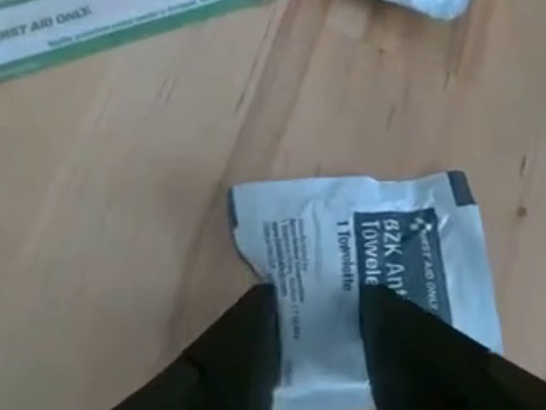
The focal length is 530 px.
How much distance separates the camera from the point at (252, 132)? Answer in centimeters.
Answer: Estimated at 11.8 cm.
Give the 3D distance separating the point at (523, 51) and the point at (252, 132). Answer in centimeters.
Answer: approx 7.0 cm
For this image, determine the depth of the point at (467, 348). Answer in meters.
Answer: Approximately 0.075 m.
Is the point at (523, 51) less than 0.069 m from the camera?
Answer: nope
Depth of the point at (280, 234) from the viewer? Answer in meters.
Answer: It's 0.111 m away.
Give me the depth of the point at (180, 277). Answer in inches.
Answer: Estimated at 4.3 in.
